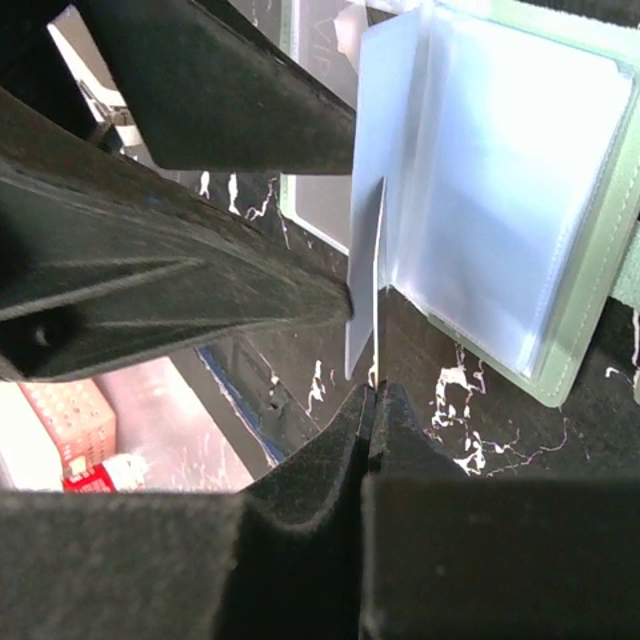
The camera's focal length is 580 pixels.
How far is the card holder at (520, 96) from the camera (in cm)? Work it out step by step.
Actual size ≈ 8.0 cm
Edge pixels: (352, 197), (639, 207)
Apparent size = √((639 − 352)² + (207 − 197)²) = 287 px
Depth = focal length × actual size / apparent size = 580 × 8.0 / 287 = 16.2 cm
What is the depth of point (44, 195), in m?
0.10
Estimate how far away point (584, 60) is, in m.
0.13
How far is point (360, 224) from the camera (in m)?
0.18
